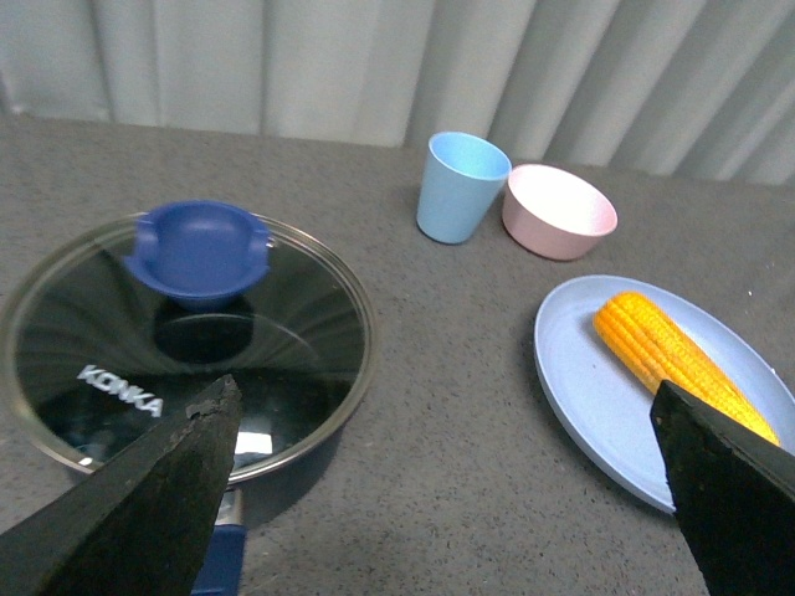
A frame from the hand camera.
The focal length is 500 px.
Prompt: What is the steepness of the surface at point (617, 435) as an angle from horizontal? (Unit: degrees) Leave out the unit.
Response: 1

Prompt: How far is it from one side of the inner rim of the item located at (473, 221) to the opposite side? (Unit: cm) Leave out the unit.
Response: 7.2

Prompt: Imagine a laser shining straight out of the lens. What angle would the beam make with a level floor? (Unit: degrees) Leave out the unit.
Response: 42

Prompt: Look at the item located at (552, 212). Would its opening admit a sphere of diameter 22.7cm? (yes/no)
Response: no

